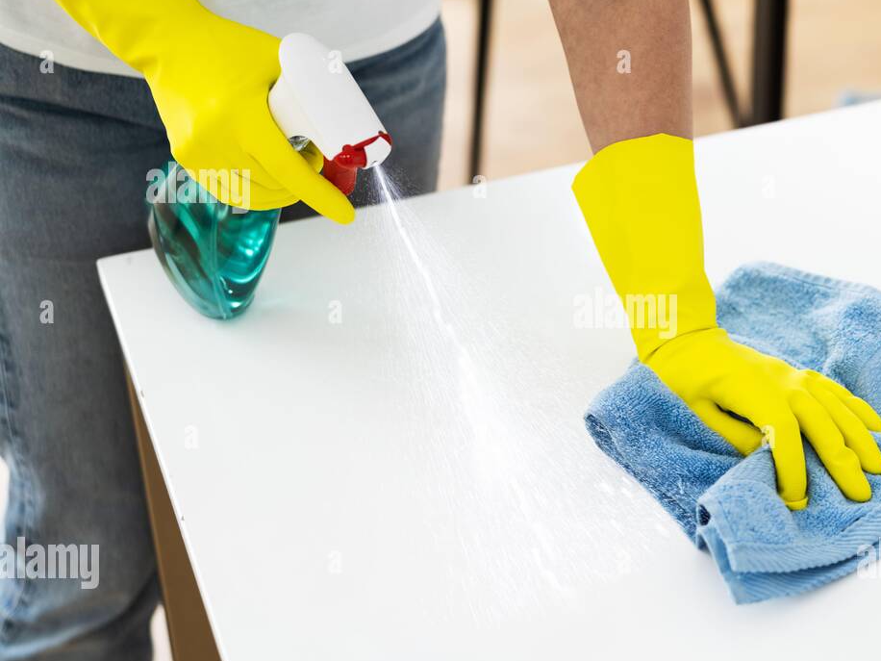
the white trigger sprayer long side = 96 mm
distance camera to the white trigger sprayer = 1142 mm
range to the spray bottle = 1266 mm
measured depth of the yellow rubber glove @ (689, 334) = 1234 mm
